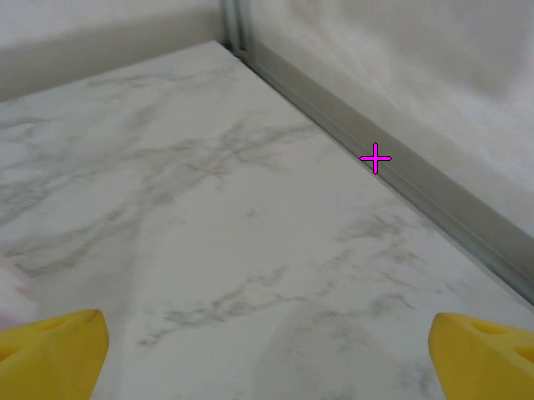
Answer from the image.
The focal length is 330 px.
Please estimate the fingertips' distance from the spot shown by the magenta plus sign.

23.6 cm.

